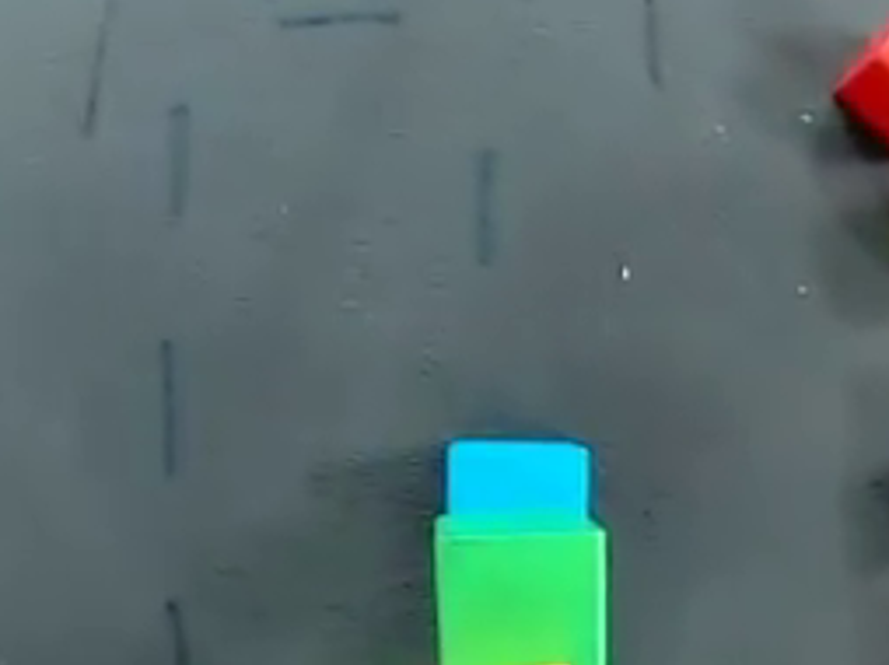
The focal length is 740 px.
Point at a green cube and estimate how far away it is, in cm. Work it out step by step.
Location: (516, 579)
Edges: (439, 603), (603, 603)
Span in the image = 603 - 439 = 164 px
True span ~ 2.9 cm
Depth = focal length * true span / span in the image = 740 * 2.9 / 164 = 13.1 cm
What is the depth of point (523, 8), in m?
0.182
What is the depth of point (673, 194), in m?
0.185
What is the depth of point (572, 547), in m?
0.127
